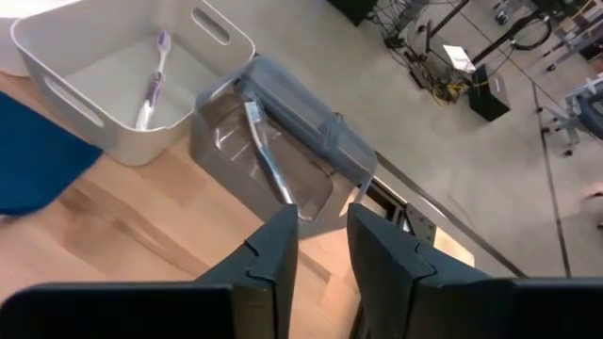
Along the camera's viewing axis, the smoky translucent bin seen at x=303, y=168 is forty-two centimetres out.
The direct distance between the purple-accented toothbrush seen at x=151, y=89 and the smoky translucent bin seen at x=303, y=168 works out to twenty-one centimetres.
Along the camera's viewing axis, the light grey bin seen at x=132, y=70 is thirty-six centimetres out.
